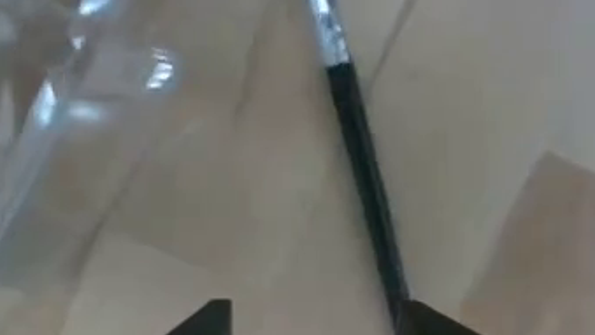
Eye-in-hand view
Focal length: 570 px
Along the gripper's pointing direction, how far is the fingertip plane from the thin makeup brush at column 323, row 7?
Estimated 3.9 centimetres.

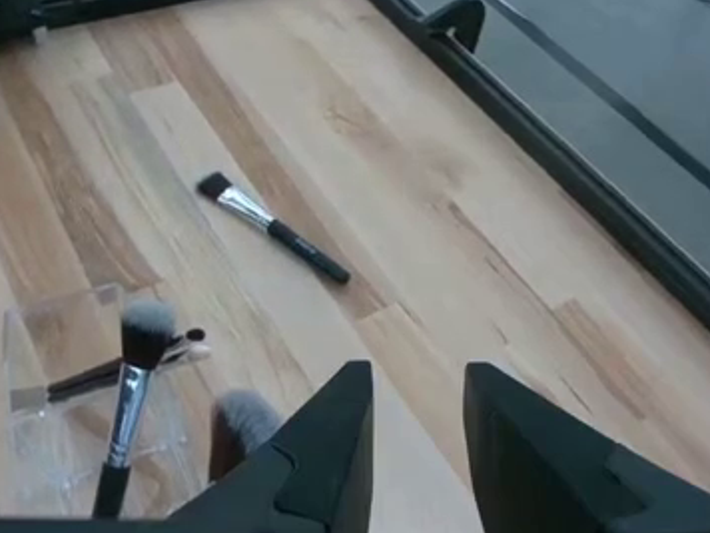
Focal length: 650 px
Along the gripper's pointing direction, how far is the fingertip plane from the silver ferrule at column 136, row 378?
Estimated 13.2 centimetres.

